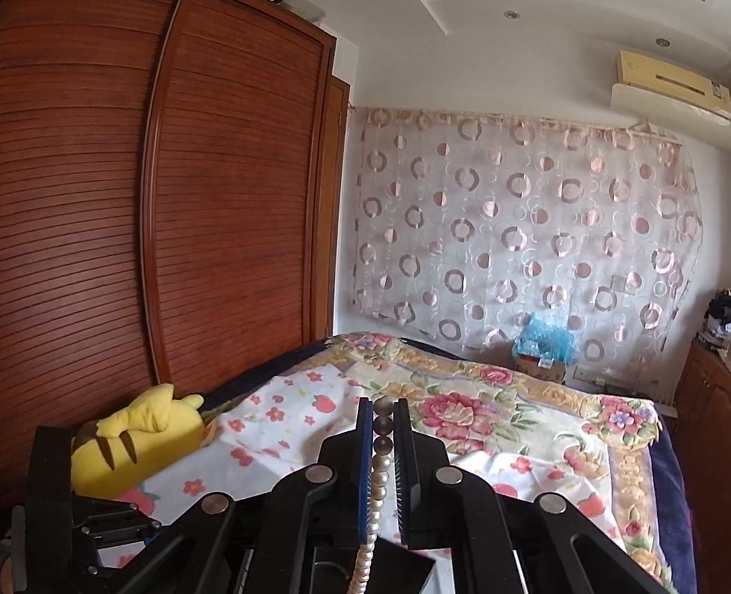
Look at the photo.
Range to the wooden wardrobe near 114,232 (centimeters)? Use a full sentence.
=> Measured from the camera, the wooden wardrobe near 114,232 is 69.4 centimeters away.
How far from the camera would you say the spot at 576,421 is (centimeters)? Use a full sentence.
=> From the lens, the spot at 576,421 is about 97.0 centimeters away.
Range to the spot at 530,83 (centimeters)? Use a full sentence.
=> The picture puts the spot at 530,83 at a depth of 157.1 centimeters.
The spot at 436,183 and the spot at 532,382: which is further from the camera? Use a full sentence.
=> Between the spot at 436,183 and the spot at 532,382, the greater distance from the camera belongs to the spot at 436,183.
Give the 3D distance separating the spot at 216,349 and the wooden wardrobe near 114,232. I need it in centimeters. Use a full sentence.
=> The distance separating the spot at 216,349 and the wooden wardrobe near 114,232 is roughly 51.8 centimeters.
